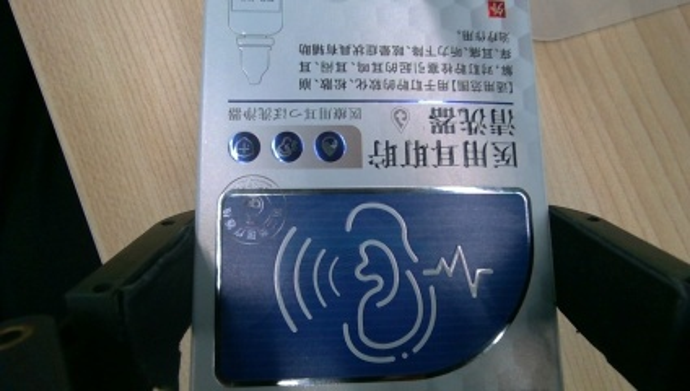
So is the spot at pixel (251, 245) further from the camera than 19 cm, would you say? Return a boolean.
False
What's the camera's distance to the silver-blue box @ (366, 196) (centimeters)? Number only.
8
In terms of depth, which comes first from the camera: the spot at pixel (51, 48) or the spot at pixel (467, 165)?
spot at pixel (467, 165)
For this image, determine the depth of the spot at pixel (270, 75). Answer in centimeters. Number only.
8
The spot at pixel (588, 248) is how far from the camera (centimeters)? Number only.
7
